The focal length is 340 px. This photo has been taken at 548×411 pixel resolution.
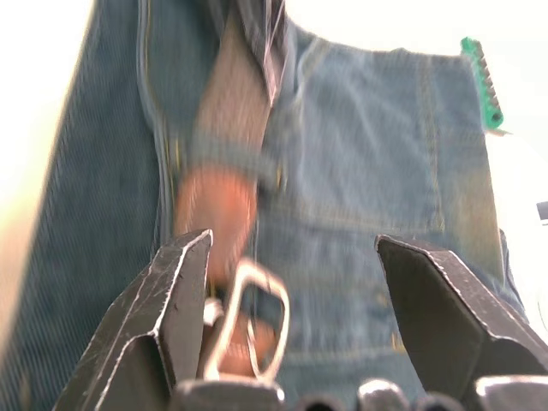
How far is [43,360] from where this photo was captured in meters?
0.104

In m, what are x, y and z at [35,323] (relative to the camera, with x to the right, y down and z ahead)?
(-0.077, 0.038, 0.106)

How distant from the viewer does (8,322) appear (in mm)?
103

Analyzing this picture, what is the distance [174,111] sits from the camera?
14.8 centimetres

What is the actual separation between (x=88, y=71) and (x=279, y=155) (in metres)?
0.097

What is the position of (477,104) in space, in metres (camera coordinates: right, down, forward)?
(0.176, -0.086, 0.285)

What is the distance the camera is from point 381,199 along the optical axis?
23.2cm

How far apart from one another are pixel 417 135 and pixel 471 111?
0.198 ft

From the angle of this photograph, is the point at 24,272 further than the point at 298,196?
No

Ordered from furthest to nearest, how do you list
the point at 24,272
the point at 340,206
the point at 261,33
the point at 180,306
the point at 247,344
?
the point at 340,206
the point at 261,33
the point at 247,344
the point at 24,272
the point at 180,306

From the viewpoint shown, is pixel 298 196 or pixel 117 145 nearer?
pixel 117 145

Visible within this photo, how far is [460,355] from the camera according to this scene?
0.063m

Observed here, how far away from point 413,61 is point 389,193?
13.0 centimetres

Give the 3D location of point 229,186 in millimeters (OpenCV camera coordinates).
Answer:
(-18, -7, 140)

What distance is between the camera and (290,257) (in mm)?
173

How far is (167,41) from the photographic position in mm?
157

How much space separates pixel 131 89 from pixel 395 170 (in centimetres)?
18.6

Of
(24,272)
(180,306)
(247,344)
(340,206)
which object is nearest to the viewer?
(180,306)

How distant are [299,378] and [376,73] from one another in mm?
229

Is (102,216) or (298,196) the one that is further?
(298,196)

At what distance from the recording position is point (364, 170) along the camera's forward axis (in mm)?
231

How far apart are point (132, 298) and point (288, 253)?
11.5 centimetres

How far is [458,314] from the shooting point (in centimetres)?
6.4
